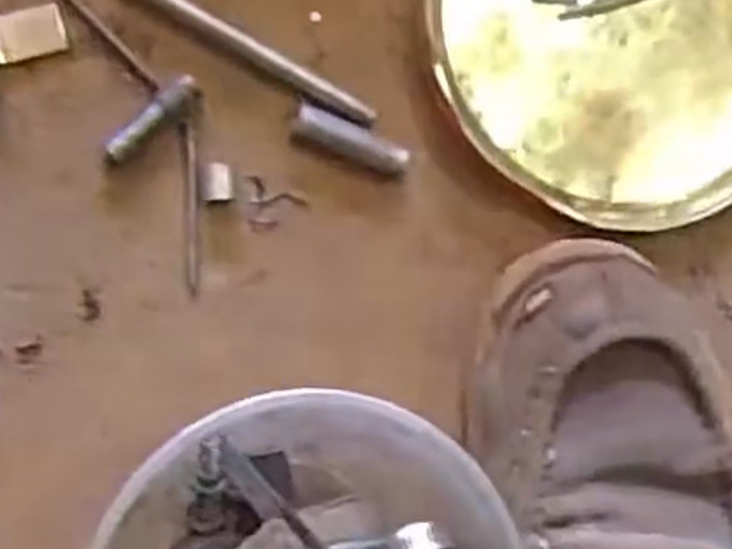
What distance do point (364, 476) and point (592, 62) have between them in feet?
0.68

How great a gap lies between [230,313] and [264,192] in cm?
5.5

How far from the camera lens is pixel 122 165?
16.93 inches

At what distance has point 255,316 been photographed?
17.88 inches

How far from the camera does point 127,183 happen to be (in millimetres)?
433

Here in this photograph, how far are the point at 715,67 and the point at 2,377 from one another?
0.34m

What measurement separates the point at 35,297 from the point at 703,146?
0.30 m

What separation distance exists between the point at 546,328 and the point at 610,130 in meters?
0.11

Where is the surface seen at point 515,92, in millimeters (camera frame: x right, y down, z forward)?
(63, -80, 461)

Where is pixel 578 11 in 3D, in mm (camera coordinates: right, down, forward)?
(90, -115, 466)

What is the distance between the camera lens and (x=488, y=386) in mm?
440

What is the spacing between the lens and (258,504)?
43.0 cm

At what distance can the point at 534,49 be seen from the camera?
1.518ft

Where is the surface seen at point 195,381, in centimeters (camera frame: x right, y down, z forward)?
(-7.5, 4.6, 44.7)

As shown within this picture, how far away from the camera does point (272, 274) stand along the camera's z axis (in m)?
0.45

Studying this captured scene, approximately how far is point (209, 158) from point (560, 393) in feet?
0.56

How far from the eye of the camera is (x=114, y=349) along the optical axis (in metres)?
0.44

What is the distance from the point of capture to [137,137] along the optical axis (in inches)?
16.74

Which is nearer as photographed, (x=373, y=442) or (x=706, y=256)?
(x=373, y=442)
